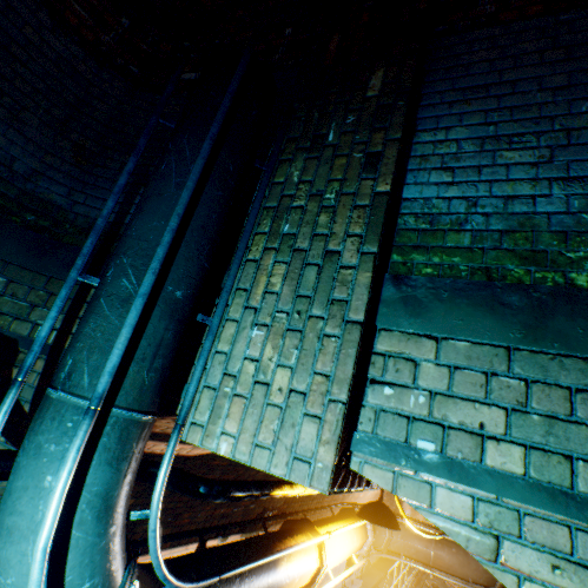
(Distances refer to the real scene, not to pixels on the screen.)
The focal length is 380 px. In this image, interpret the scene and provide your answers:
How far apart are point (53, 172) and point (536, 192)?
3255 millimetres

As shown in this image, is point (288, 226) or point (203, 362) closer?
point (203, 362)

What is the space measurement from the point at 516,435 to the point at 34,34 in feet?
12.9

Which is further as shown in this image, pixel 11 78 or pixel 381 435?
pixel 11 78

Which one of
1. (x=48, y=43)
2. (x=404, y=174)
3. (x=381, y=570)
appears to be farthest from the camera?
(x=381, y=570)

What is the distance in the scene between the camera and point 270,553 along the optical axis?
2.78 meters

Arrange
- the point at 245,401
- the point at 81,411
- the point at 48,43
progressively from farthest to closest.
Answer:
1. the point at 48,43
2. the point at 245,401
3. the point at 81,411

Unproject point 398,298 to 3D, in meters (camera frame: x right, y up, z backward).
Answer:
(0.48, -0.02, -1.76)

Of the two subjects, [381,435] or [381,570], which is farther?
[381,570]

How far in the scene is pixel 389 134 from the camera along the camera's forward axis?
2026mm

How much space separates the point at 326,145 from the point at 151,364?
1.53 meters

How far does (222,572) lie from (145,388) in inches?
53.5

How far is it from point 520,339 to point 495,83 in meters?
1.45

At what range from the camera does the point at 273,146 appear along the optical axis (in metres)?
2.36

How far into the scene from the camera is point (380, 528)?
589cm

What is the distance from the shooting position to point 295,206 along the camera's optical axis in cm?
209

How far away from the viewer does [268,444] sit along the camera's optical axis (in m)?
1.63

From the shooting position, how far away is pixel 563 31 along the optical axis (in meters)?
1.97

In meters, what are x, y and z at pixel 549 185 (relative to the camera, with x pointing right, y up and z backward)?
(1.15, 0.49, -1.70)

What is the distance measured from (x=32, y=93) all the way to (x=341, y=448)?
10.8 ft

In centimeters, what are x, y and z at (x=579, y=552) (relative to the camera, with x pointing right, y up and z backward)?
(88, -80, -124)

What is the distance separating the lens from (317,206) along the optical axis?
6.65 ft

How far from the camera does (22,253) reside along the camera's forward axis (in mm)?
2712
